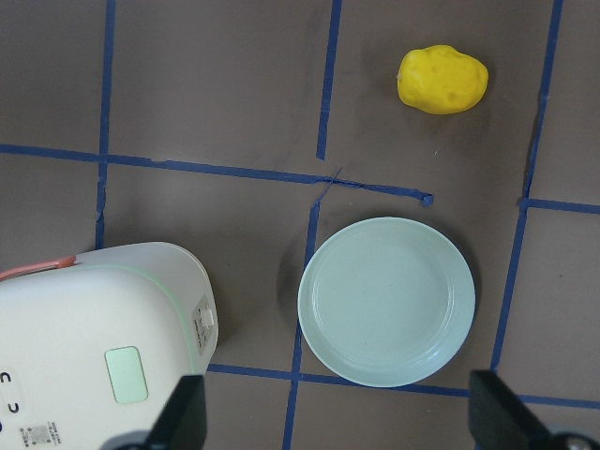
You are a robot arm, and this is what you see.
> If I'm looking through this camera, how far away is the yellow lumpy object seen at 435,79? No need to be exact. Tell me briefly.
About 42 cm.
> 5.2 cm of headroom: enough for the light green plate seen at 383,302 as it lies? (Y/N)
Y
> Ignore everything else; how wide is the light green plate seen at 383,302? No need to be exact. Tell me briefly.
Around 20 cm across.
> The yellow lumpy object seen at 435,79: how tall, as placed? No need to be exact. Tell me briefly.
I'd say 5 cm.
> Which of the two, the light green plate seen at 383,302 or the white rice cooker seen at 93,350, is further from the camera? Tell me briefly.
The light green plate is the more distant one.
